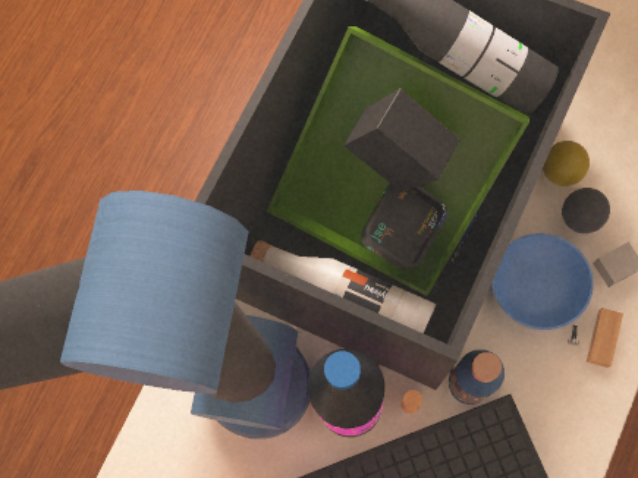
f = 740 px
How far away does the bottle at 464,43 sit from the point where this was shot? Answer: About 79.2 cm.
At what distance from the camera does the bowl at 543,282 appear? Answer: About 91.6 cm.
Is the surface at 433,163 farther from the camera than the surface at 100,156? Reply YES or NO. Answer: NO.
Could you work out the distance between the bowl at 543,282 and the surface at 341,71? Answer: About 35.7 cm.
From this vantage point, how far off is the surface at 473,53? Answer: About 79.6 cm.
